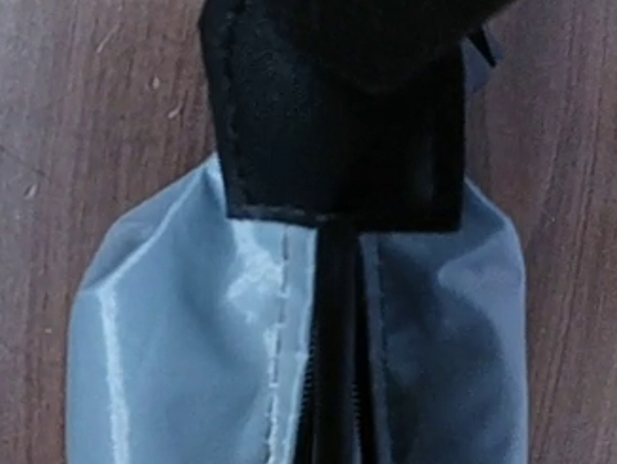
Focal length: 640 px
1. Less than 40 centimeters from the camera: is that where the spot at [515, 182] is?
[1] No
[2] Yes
[2] Yes
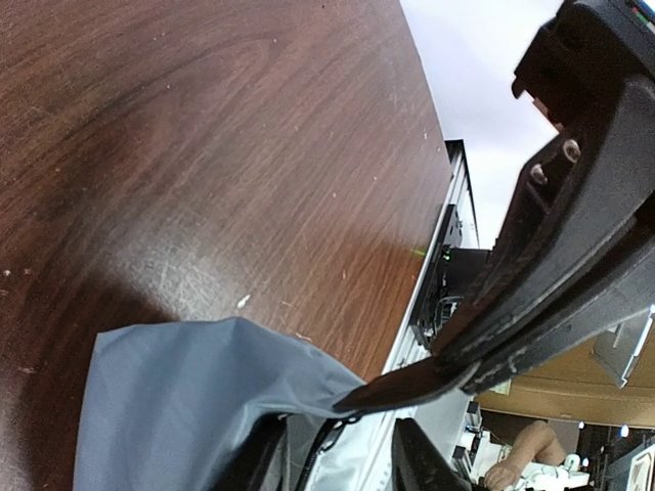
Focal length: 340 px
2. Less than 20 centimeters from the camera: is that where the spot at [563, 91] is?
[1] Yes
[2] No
[1] Yes
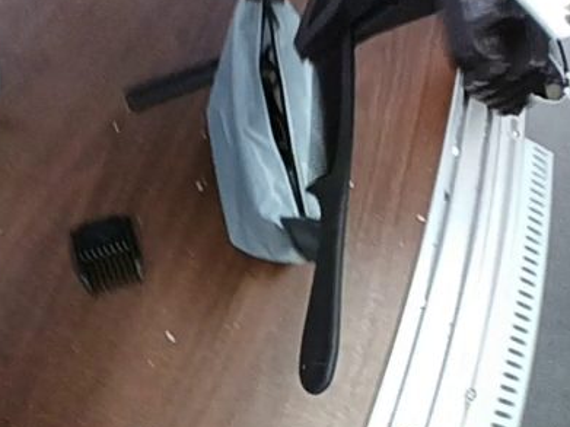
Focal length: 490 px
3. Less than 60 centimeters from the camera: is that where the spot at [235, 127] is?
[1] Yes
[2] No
[1] Yes
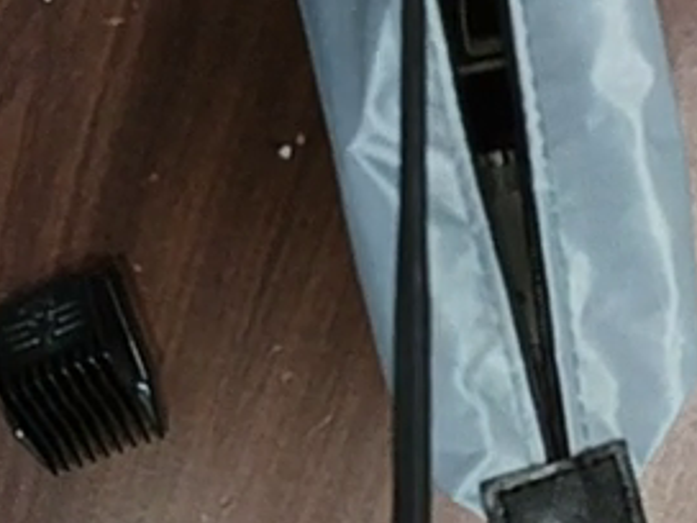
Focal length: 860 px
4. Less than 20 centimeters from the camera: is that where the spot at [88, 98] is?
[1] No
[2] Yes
[1] No
